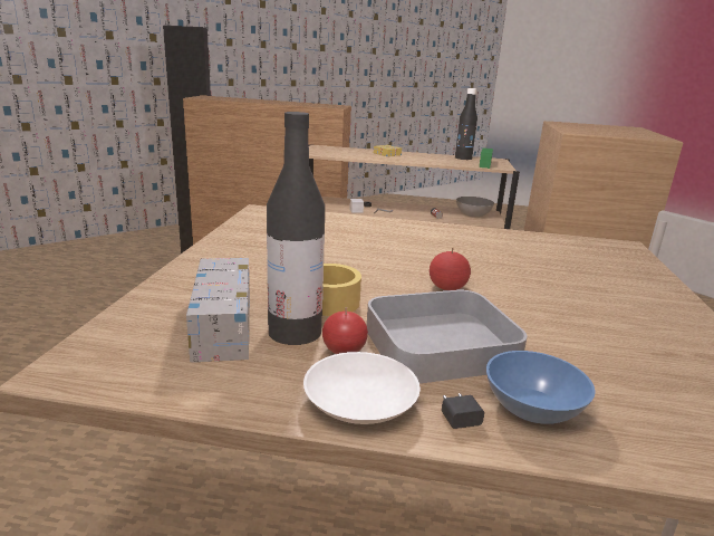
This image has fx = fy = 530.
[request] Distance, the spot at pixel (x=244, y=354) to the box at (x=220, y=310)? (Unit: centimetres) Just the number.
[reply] 6.7
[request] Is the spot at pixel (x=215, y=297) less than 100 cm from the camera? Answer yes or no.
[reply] Yes
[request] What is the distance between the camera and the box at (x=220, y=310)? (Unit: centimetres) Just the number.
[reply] 65.1
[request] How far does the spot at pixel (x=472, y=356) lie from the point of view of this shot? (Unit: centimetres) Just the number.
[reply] 65.5
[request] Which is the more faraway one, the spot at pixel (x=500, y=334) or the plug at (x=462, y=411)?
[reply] spot at pixel (x=500, y=334)
